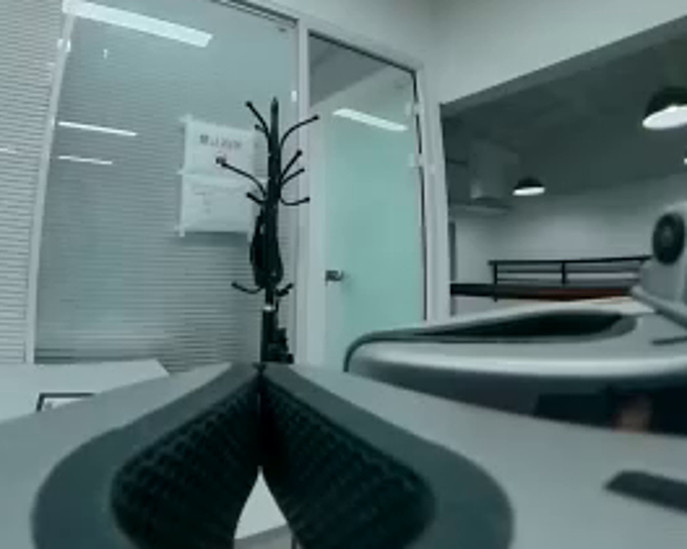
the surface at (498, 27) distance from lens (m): 2.02
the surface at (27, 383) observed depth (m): 0.93
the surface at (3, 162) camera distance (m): 0.98
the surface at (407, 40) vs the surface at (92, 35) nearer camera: surface at (92, 35)
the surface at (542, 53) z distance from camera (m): 1.84
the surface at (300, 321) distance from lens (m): 1.79
